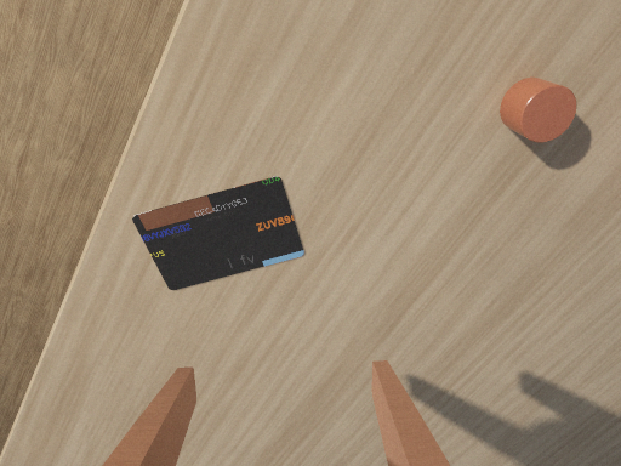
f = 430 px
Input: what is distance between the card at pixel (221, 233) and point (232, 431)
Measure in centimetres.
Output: 17.7
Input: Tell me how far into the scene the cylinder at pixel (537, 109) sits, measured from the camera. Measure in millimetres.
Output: 209
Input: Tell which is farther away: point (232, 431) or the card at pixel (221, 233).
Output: point (232, 431)
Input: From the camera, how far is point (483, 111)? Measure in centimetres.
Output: 22.9
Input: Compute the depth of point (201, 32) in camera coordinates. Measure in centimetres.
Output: 19.8
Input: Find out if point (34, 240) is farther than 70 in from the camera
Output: No.
